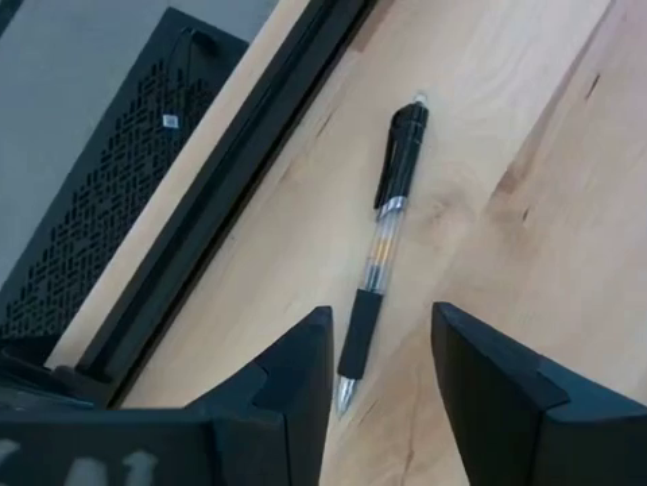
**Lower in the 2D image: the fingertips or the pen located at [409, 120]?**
In the 2D image, the fingertips appear lower than the pen located at [409, 120].

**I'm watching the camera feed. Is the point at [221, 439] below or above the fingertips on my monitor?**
The point at [221, 439] appears below the fingertips in the picture.

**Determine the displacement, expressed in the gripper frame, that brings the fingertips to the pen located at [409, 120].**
I'd say 2.0 cm to the right, 4.2 cm up and 10.5 cm forward.

